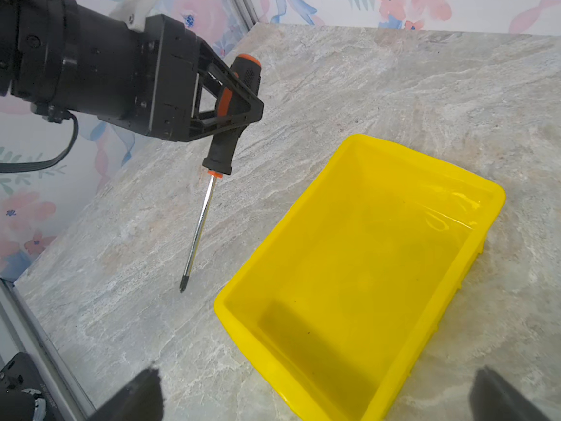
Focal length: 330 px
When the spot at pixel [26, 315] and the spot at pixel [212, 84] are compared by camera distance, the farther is the spot at pixel [26, 315].
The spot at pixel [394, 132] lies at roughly 0.452 meters from the camera.
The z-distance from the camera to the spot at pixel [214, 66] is 0.233 meters.
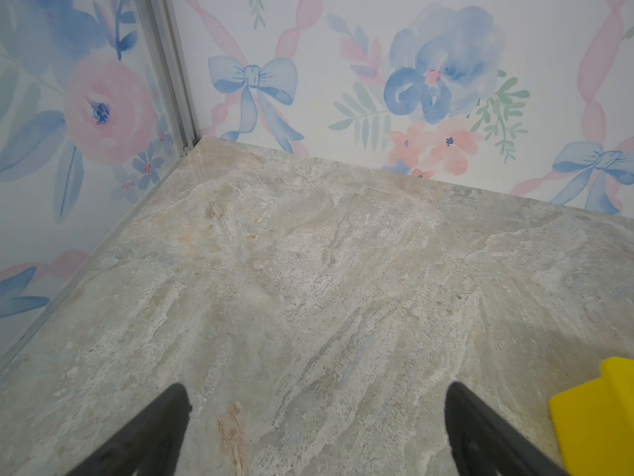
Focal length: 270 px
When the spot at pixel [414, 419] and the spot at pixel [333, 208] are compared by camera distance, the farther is the spot at pixel [333, 208].
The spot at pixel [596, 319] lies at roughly 0.314 meters from the camera.
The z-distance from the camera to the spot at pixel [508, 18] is 0.336 meters.
